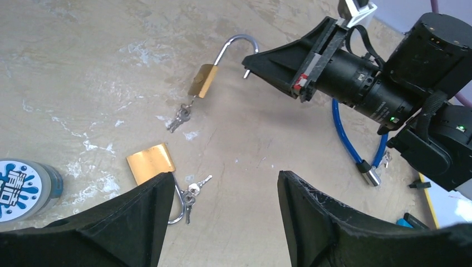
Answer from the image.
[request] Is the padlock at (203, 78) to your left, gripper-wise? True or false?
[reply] True
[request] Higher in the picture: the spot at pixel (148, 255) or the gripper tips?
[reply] The gripper tips
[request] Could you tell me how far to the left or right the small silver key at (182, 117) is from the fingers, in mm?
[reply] Left 83 millimetres
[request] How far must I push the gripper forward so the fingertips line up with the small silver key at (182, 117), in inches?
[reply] 7.9 inches
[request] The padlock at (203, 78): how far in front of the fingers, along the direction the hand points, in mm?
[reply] 222 millimetres
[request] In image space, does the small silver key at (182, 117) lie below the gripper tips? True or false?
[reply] False
